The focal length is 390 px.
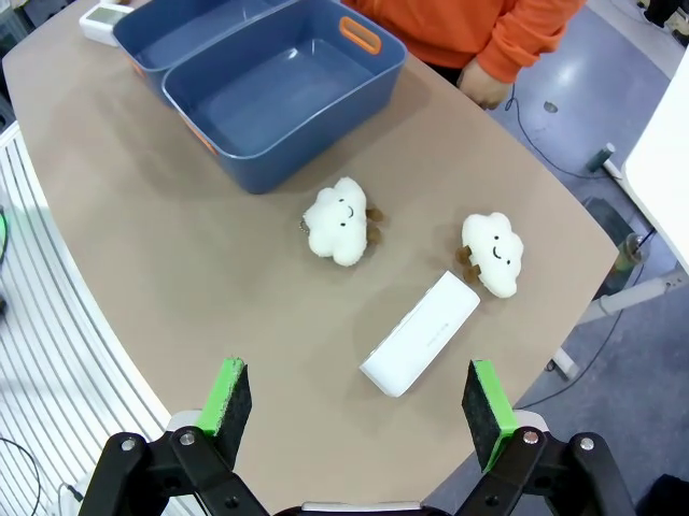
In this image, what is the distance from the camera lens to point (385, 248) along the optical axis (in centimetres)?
46.3

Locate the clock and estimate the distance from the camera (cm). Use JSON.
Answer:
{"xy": [420, 332], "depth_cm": 36.4}

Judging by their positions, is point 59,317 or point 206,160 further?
point 59,317

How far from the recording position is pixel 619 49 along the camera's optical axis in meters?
2.05

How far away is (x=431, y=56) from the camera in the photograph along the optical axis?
25.98 inches

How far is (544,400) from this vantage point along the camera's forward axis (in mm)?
1246

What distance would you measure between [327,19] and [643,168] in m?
0.61

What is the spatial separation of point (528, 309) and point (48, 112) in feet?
2.71

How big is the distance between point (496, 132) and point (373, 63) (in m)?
0.21

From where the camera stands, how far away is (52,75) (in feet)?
1.76

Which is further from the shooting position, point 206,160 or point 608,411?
point 608,411

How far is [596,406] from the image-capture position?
1240mm

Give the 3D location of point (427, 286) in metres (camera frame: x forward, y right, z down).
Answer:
(0.452, 0.097, 0.025)

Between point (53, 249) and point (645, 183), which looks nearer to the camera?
point (645, 183)

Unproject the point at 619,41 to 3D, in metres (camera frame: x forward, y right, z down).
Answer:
(2.093, 2.113, -1.728)

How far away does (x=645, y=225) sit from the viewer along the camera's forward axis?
152.3cm

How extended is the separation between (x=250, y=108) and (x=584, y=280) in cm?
52.5

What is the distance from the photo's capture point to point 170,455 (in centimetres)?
8.8
